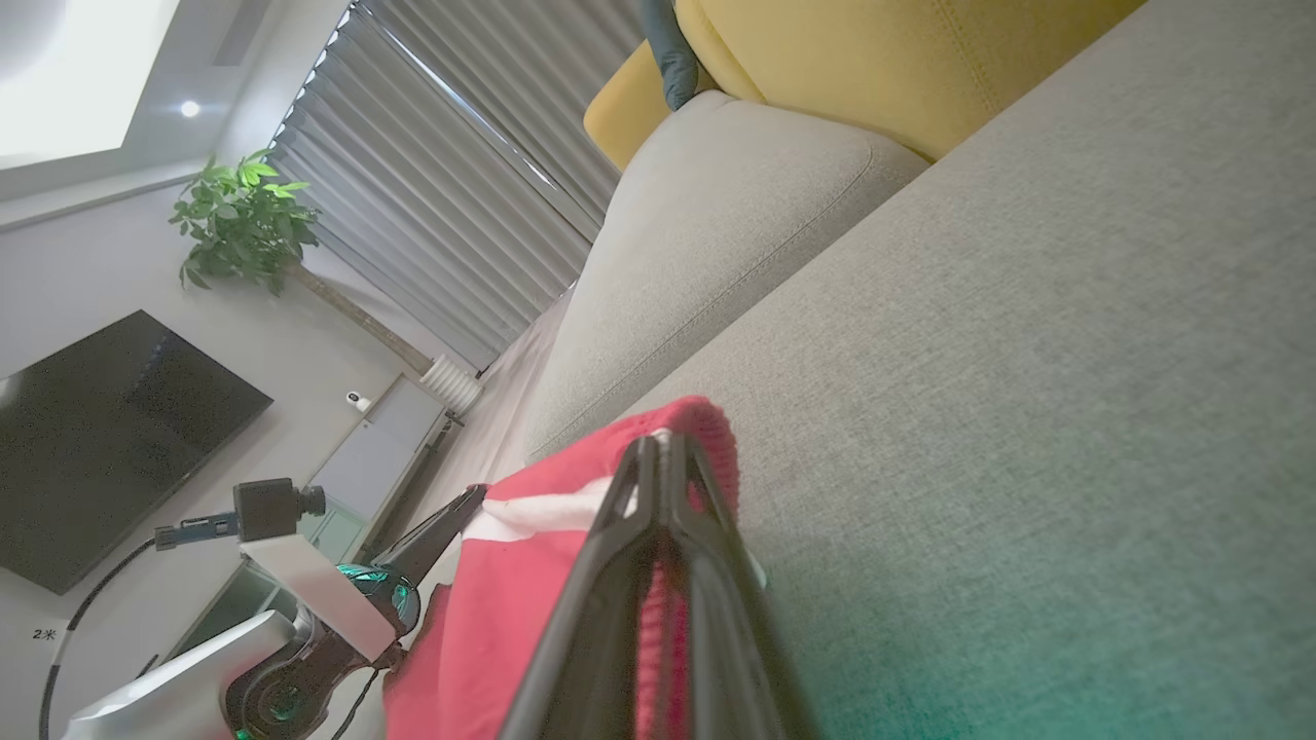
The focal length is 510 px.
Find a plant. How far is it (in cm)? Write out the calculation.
Location: (242, 217)
Endpoints: (170, 222), (315, 222)
Size in the image = 315 - 170 = 145 px
True size ≈ 77.6 cm
Distance from the camera = focal length · true size / size in the image = 510 · 77.6 / 145 = 272.9 cm
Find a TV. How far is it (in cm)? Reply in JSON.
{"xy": [104, 443], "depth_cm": 194.9}
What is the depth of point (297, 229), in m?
2.837
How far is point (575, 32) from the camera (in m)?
2.993
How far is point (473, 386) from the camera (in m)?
3.527
